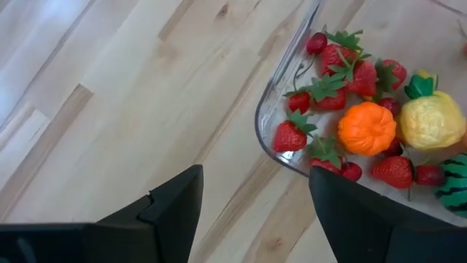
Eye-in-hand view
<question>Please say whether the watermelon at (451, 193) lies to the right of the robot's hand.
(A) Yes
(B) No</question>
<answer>A</answer>
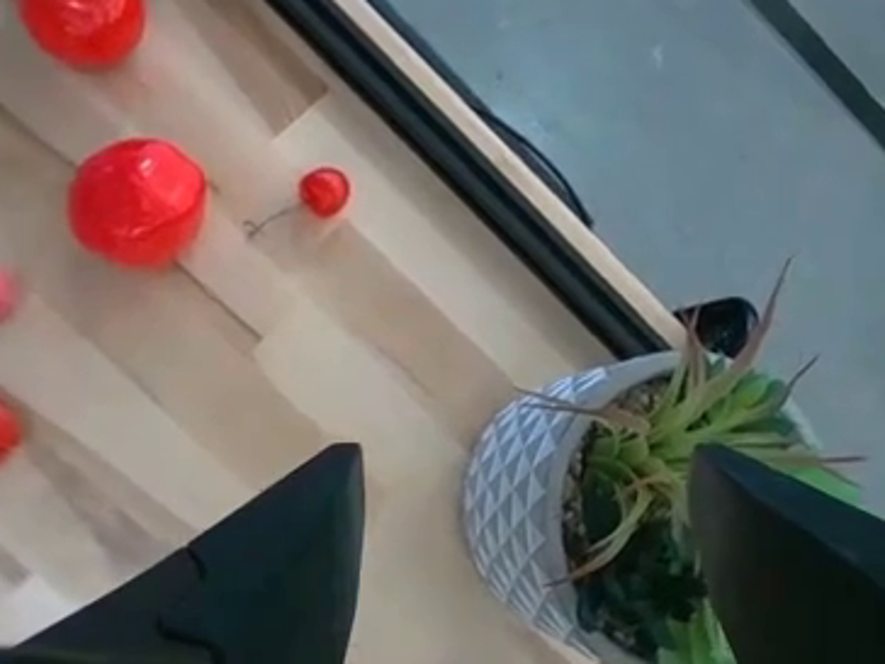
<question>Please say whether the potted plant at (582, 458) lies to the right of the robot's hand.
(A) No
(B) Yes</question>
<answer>B</answer>
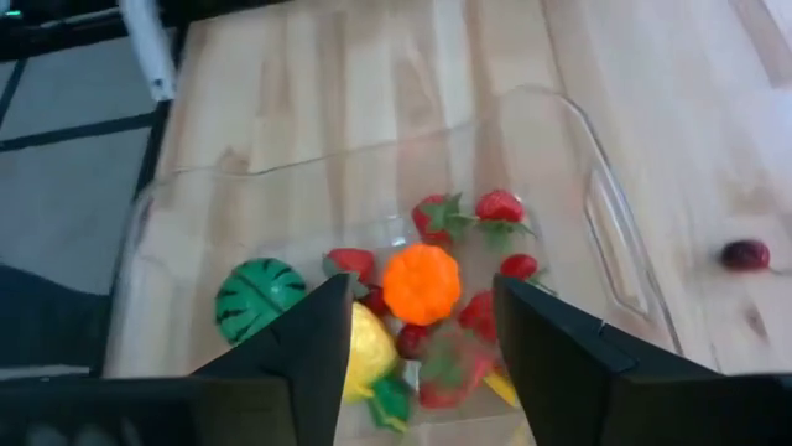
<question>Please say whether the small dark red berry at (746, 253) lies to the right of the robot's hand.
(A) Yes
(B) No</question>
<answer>A</answer>
